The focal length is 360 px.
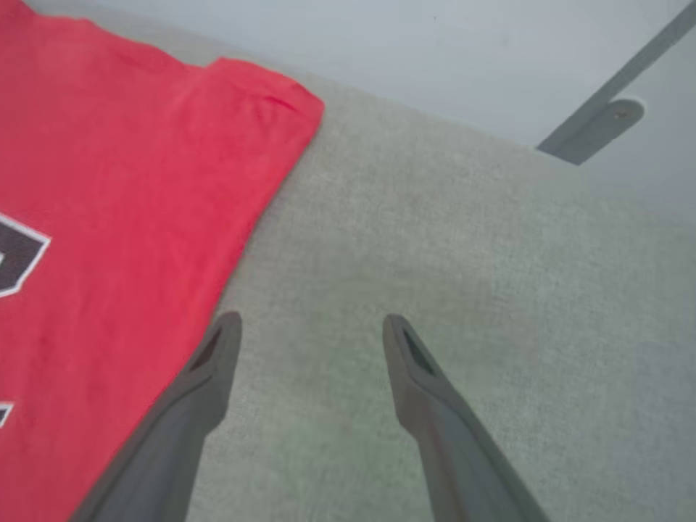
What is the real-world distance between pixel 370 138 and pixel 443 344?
0.456ft

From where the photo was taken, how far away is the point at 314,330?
0.661ft

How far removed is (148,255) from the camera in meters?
0.193

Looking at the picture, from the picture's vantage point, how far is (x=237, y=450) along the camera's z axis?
7.07 inches

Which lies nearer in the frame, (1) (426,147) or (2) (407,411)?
(2) (407,411)

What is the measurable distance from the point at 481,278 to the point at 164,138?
0.715 feet

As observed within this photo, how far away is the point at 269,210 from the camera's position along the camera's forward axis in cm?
21.4

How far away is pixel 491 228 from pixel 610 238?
0.282 feet

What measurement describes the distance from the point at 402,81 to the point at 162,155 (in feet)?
0.819

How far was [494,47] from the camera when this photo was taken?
31.4 centimetres

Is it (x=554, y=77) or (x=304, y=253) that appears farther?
(x=554, y=77)

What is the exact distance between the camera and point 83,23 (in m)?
0.232

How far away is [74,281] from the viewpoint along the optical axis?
0.181 metres

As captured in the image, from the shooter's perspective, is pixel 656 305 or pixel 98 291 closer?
pixel 98 291

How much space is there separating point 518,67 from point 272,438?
35.6 centimetres

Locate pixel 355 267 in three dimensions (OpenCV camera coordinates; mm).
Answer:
(4, 4, 216)

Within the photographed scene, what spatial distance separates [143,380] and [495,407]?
195 mm

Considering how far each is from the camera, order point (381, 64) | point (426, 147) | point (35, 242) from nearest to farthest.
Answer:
point (35, 242)
point (426, 147)
point (381, 64)

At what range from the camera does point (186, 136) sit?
218 millimetres

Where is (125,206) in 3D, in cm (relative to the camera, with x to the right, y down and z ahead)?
(-13.2, -3.2, 19.8)

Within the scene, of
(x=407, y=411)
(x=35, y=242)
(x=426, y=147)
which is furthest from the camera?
(x=426, y=147)

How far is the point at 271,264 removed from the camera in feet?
0.676

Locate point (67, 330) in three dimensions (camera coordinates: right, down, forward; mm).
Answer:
(-151, 38, 175)
